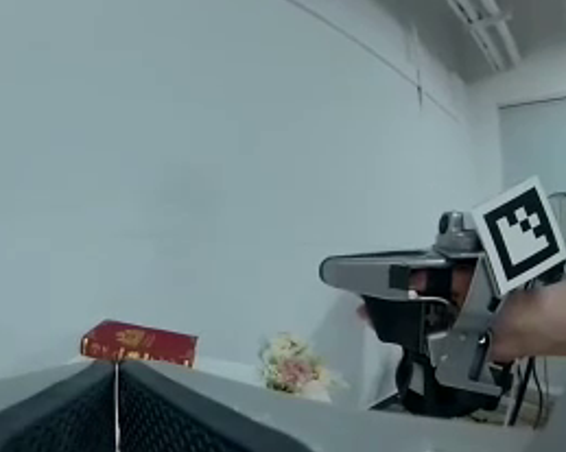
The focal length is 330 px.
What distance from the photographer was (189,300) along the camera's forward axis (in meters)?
1.122

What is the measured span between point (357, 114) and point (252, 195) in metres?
0.899

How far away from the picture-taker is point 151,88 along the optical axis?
38.31 inches

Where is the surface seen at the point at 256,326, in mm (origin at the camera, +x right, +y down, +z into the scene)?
(-90, 404, 1371)

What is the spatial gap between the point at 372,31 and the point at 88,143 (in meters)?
1.983

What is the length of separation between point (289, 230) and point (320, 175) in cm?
31.8

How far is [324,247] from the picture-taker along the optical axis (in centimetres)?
165.5

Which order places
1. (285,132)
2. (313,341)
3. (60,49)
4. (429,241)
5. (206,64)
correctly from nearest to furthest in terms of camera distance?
(60,49) → (206,64) → (285,132) → (313,341) → (429,241)

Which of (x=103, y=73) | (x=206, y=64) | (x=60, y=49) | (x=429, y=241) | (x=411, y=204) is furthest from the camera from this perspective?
(x=429, y=241)

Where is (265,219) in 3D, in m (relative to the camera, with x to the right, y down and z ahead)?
(-0.067, -0.025, 1.361)

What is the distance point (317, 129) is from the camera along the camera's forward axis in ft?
5.250

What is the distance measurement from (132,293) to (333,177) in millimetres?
1099

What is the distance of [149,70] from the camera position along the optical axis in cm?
96.3

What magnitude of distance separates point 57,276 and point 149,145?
1.663 ft

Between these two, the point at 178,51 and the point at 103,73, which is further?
the point at 178,51

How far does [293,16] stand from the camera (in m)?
1.511

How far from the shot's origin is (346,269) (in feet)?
0.969

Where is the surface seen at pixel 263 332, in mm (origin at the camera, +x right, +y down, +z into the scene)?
(-64, 439, 1402)

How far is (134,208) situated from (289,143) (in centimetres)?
75.8

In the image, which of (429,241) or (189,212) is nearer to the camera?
(189,212)

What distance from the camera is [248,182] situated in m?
1.286

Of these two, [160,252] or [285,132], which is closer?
[160,252]

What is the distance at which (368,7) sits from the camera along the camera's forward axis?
208.7 cm
